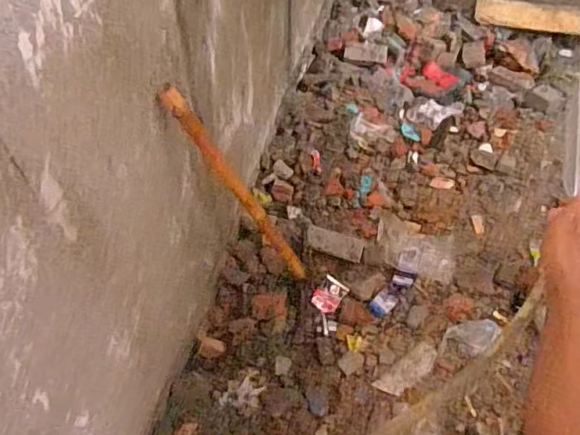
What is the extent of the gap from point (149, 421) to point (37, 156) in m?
0.90

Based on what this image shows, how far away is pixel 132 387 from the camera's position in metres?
1.20

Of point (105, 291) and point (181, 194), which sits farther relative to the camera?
point (181, 194)

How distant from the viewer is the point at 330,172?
195.6 centimetres

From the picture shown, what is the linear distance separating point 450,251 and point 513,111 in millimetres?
829

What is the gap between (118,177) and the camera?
942 mm

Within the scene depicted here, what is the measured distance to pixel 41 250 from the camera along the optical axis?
0.77 m

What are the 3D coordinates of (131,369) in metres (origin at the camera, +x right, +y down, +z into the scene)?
(-0.359, 0.346, 1.183)

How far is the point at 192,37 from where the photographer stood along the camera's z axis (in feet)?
3.68

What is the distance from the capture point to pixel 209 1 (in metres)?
1.18

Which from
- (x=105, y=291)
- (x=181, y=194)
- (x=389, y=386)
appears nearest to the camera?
(x=105, y=291)

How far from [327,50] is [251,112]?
2.934 feet

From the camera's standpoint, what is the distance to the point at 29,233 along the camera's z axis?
729mm

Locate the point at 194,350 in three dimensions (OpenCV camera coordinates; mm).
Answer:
(-290, 404, 1579)

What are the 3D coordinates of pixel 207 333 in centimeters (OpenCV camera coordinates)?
(-25.7, 36.4, 162.3)

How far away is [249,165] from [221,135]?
0.42 m

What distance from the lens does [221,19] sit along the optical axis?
1.27m

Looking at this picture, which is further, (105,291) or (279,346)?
(279,346)

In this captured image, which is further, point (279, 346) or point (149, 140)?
point (279, 346)

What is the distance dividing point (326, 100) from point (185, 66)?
1.11m

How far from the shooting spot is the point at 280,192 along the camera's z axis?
1903mm

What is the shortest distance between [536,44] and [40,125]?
2.39 metres

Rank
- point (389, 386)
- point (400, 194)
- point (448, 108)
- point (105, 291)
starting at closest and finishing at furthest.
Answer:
point (105, 291) → point (389, 386) → point (400, 194) → point (448, 108)
